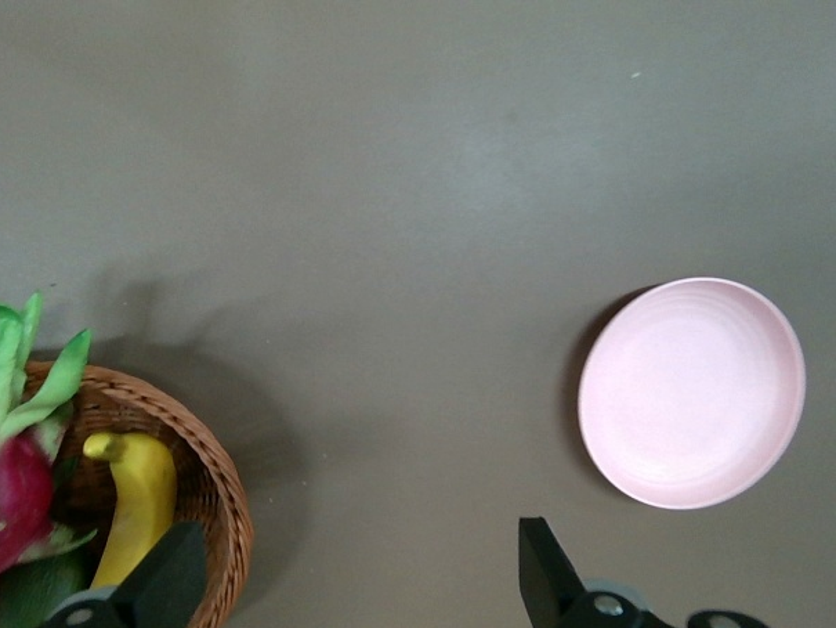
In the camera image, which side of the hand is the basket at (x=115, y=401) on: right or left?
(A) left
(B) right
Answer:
A
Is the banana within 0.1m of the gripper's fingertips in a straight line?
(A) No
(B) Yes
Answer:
A
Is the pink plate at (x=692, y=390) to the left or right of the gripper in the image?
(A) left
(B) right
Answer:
B
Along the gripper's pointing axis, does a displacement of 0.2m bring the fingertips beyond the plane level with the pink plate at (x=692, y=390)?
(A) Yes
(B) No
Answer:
B
